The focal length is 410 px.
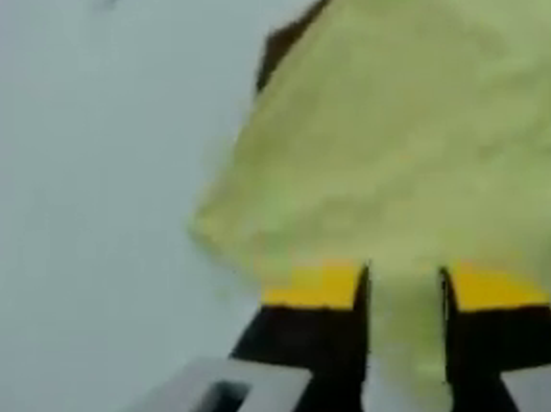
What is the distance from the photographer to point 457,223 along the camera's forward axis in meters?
0.166

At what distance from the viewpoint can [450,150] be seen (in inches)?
7.16

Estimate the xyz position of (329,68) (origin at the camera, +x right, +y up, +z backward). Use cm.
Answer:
(3.0, 7.9, -22.4)

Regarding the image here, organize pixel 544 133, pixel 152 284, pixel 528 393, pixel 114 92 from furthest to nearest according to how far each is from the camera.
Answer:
1. pixel 114 92
2. pixel 152 284
3. pixel 544 133
4. pixel 528 393

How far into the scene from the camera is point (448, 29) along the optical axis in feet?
0.656

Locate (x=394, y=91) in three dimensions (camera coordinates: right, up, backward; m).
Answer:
(0.062, 0.061, -0.203)

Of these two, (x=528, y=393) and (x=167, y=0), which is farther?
(x=167, y=0)

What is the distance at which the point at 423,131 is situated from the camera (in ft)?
0.623

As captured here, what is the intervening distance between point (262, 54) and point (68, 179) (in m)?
0.186

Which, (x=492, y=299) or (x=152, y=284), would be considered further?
(x=152, y=284)

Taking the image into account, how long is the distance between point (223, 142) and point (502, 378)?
20.6 centimetres

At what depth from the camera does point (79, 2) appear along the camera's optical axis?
1.271ft

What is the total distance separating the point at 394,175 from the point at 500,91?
2.84 inches

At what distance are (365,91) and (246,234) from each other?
10.0 centimetres

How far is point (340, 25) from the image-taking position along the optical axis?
0.231 meters

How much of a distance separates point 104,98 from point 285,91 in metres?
0.167

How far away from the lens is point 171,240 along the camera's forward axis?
0.240 metres

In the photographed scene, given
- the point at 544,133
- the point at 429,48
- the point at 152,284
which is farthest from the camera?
the point at 152,284

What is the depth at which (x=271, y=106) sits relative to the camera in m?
0.227

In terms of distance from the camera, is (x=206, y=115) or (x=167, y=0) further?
(x=167, y=0)

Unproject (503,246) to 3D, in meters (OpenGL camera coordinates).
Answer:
(0.096, -0.022, -0.158)

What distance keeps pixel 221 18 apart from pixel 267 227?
168 mm

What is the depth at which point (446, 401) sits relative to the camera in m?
0.160
